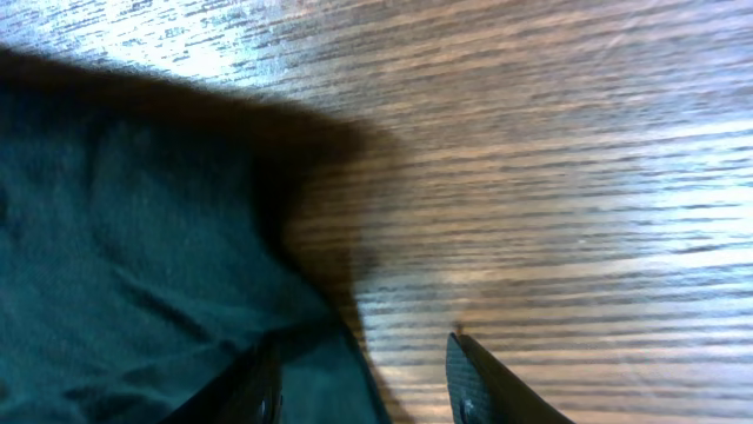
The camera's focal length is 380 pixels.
The lateral offset of the black garment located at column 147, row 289 from the gripper fingertips is 2.4 inches left.
Counting only the direction the gripper points, the black garment is ahead of the jaw tips by 0.4 inches.
